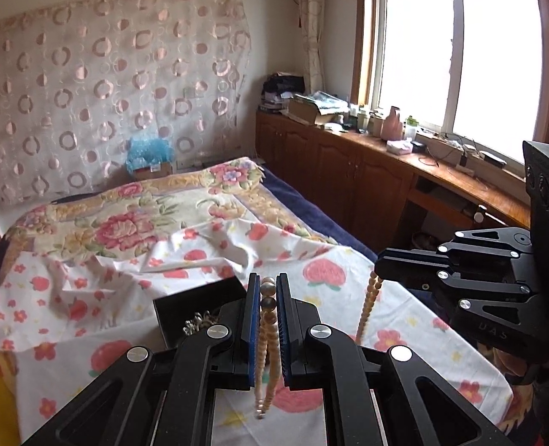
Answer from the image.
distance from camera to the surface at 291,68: 7 ft.
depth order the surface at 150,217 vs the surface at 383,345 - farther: The surface at 150,217.
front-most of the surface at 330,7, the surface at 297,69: The surface at 330,7.
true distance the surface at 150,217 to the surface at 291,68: 6 ft.
